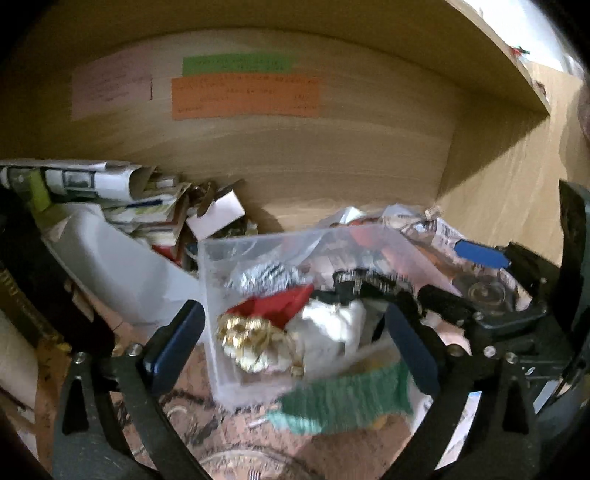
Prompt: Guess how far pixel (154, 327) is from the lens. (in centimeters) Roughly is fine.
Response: about 20 centimeters

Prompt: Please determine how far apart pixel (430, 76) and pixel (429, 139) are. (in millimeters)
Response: about 131 millimeters

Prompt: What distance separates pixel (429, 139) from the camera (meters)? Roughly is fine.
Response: about 0.36 meters

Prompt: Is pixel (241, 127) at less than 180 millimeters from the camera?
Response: no

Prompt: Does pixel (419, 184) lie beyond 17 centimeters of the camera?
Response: yes

